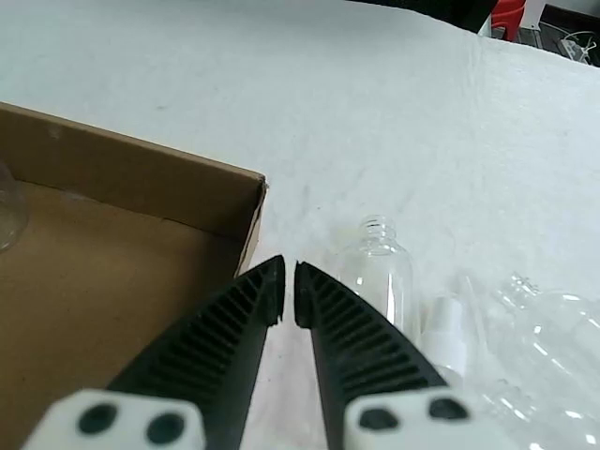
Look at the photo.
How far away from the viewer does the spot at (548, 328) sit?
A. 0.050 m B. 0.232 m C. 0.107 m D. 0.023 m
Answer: B
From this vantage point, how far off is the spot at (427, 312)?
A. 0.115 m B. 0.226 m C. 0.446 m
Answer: B
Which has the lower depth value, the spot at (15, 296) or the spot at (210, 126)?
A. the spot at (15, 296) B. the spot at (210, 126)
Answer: A
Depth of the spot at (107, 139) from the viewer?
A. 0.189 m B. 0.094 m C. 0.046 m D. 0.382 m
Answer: A
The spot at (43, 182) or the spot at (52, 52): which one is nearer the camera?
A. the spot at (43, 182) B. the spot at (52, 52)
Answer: A
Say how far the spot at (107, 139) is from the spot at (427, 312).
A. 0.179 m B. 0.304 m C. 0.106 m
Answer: A
